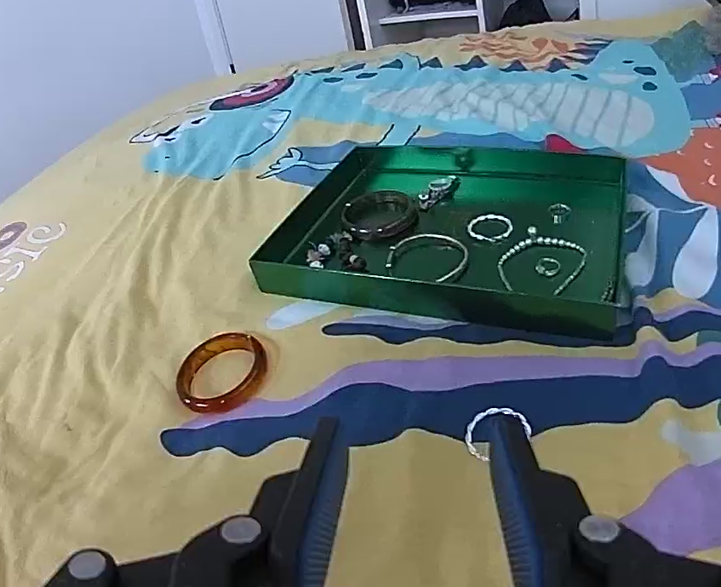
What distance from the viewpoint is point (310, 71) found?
106.4 centimetres

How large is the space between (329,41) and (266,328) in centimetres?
199.4

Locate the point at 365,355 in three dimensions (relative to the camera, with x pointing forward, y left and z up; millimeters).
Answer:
(365, -3, -43)

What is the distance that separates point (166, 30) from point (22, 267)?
6.755ft

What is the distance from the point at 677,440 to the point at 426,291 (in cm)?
20.1

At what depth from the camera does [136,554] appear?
281mm

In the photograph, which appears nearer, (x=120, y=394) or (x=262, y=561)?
(x=262, y=561)

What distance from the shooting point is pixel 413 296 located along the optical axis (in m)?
0.381

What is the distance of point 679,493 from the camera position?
8.54 inches

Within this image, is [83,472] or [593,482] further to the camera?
[83,472]

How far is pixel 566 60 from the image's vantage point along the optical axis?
799mm

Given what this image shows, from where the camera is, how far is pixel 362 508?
0.910 feet

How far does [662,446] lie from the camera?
9.44 inches

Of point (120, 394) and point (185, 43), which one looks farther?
point (185, 43)

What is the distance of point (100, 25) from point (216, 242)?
1.995 metres

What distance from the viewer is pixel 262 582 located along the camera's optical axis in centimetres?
7.1

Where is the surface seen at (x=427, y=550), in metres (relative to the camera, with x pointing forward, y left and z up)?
(0.247, -0.032, -0.133)

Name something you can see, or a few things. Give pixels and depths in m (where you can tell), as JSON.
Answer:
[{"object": "small silver ring", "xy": [472, 424]}, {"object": "green tray", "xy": [426, 304], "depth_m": 0.379}, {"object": "amber bangle", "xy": [223, 370]}]
